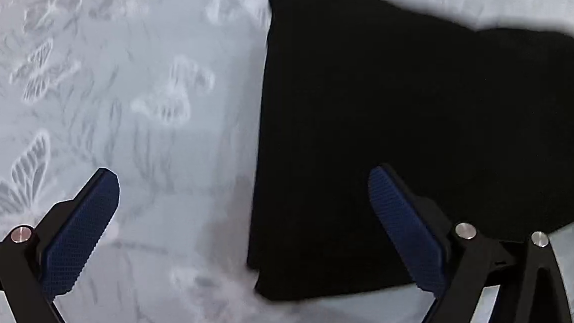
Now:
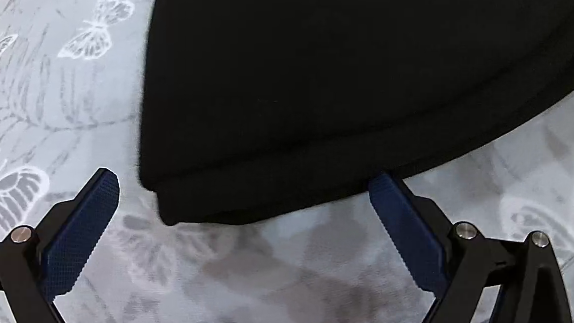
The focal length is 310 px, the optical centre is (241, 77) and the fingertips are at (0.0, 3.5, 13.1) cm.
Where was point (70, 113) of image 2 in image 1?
[145, 172]
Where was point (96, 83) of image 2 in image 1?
[175, 150]
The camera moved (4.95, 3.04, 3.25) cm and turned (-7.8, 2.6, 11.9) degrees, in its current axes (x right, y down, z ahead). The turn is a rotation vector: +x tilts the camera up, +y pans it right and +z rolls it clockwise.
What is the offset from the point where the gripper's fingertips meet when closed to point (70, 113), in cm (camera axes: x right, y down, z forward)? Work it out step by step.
Match in image 1: (145, 172)
Lens distortion: too large to triangulate
Estimated depth ≈ 19.1 cm
Right of the camera ≈ -11.9 cm
Down from the camera ≈ 2.5 cm
From the fingertips = (right, down, depth) − fingertips = (-11.9, 2.5, 19.1) − (0.0, 3.5, 13.1) = (-11.9, -1.0, 6.0) cm
Between the fingers? no
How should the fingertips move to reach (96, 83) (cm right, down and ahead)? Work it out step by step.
Match in image 1: (175, 150)
Lens distortion: too large to triangulate
Estimated depth ≈ 20.1 cm
Right of the camera ≈ -10.2 cm
Down from the camera ≈ 0.4 cm
From the fingertips = (right, down, depth) − fingertips = (-10.2, 0.4, 20.1) − (0.0, 3.5, 13.1) = (-10.2, -3.1, 7.0) cm
Between the fingers? no
